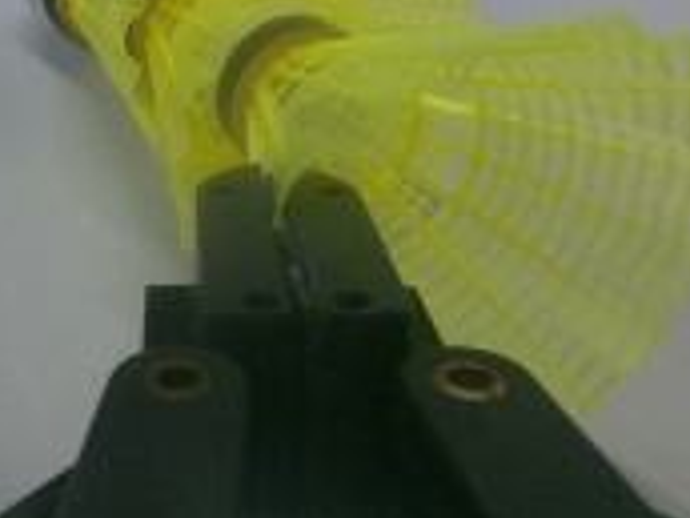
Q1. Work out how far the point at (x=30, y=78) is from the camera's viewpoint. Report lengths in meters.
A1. Around 0.203m

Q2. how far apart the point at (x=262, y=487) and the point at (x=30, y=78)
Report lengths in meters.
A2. Around 0.154m

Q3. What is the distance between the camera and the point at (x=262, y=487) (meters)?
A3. Around 0.082m

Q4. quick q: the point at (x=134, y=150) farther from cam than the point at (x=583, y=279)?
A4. Yes

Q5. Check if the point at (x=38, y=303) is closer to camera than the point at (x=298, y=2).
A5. No

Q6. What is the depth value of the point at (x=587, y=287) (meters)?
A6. Around 0.150m

